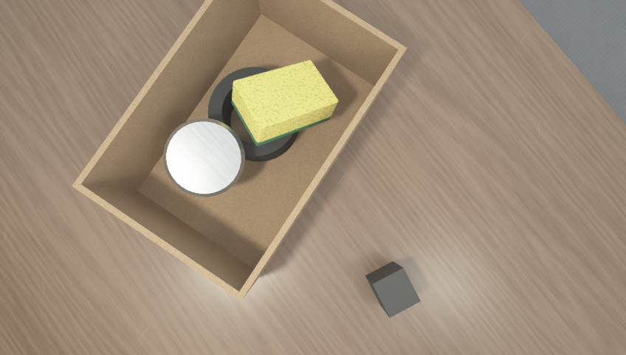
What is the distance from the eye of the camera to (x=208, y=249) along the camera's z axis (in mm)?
419

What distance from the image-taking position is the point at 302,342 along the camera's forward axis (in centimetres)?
45.9

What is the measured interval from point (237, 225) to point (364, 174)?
0.584 ft

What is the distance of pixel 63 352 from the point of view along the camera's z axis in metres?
0.46

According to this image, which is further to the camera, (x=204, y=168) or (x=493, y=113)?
(x=493, y=113)

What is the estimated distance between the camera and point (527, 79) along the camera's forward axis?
49.3cm

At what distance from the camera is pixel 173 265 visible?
46.7cm

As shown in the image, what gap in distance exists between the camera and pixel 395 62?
1.211ft

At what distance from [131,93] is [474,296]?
0.52m

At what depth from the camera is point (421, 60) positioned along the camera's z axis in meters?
0.49

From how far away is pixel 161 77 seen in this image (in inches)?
14.61

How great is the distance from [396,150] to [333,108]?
0.408 ft

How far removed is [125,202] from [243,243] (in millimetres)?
148

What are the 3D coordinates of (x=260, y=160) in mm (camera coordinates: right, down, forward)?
(-68, -21, 468)

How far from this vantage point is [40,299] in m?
0.46

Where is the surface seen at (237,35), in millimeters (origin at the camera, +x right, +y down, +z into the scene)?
(-98, -182, 468)

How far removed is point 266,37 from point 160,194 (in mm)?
251

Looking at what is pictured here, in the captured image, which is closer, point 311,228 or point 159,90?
point 159,90

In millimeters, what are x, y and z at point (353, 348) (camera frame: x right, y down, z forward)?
(51, 216, 459)

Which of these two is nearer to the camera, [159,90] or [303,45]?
[159,90]

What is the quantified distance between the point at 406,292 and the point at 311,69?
27.3cm
